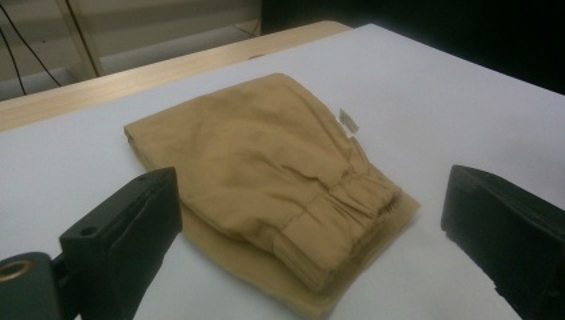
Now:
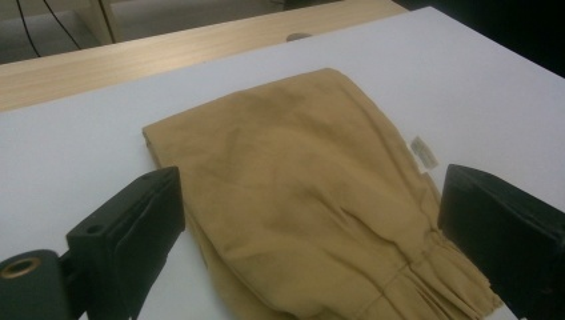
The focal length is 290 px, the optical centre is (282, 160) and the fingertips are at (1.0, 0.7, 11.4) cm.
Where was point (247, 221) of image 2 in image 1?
[207, 181]
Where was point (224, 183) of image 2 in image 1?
[189, 158]
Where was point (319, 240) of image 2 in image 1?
[262, 187]
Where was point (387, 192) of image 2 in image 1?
[320, 153]
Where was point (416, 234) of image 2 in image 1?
[333, 170]
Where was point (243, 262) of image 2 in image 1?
[200, 202]
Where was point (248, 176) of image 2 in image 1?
[209, 153]
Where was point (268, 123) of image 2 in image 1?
[226, 116]
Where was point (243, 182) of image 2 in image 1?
[205, 157]
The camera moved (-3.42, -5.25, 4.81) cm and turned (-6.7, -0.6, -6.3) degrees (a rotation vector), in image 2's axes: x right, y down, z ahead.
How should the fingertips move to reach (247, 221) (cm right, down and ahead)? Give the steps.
In image 1: (207, 181)
Lens distortion: small
Without the rotation = (207, 181) rotated by (6.7, 0.6, 6.3) degrees = (210, 139)
Disparity in y = 139 − 221 = -82 px
Pixels from centre = 139 − 160 = -21 px
Depth = (focal length × move down − pixels from centre × move ahead) ÷ disparity = (290 × (-5.25) − (-21) × 4.81) ÷ (-82) = (-1522.5 − (-101.01)) ÷ (-82) = -1421.49 ÷ (-82) = 17.3 cm
Right of the camera = (x − centre x) × depth ÷ focal length = (247 − 282) × 17.3 ÷ 290 = -2.1 cm
Down from the camera = (y − centre y) × depth ÷ focal length = (221 − 160) × 17.3 ÷ 290 = 3.6 cm
Offset = (right, down, depth) − fingertips = (-2.1, 3.6, 17.3) − (1.0, 0.7, 11.4) = (-3.1, 2.9, 5.9) cm
Between the fingers? no
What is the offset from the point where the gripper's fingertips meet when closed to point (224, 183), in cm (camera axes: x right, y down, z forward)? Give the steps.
In image 1: (189, 158)
Lens distortion: small
Without the rotation = (189, 158) rotated by (6.7, 0.6, 6.3) degrees = (194, 114)
Disparity in y = 114 − 183 = -69 px
Pixels from centre = 114 − 160 = -46 px
Depth = (focal length × move down − pixels from centre × move ahead) ÷ disparity = (290 × (-5.25) − (-46) × 4.81) ÷ (-69) = (-1522.5 − (-221.26)) ÷ (-69) = -1301.24 ÷ (-69) = 18.9 cm
Right of the camera = (x − centre x) × depth ÷ focal length = (224 − 282) × 18.9 ÷ 290 = -3.8 cm
Down from the camera = (y − centre y) × depth ÷ focal length = (183 − 160) × 18.9 ÷ 290 = 1.5 cm
Offset = (right, down, depth) − fingertips = (-3.8, 1.5, 18.9) − (1.0, 0.7, 11.4) = (-4.8, 0.8, 7.5) cm
Between the fingers? no
